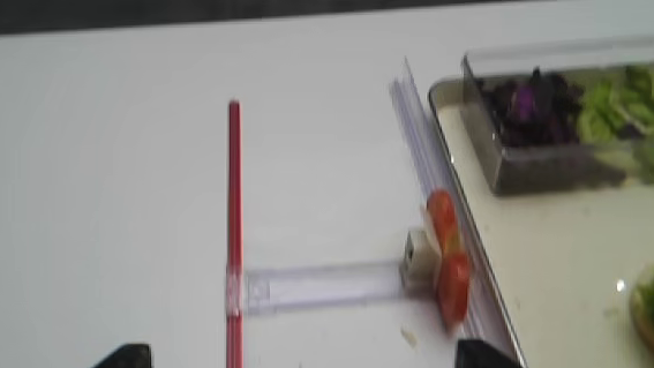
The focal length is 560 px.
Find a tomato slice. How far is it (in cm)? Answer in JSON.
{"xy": [453, 283], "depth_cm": 36.0}
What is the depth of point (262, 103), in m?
0.561
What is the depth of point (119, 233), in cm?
46.1
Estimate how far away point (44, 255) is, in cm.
44.9
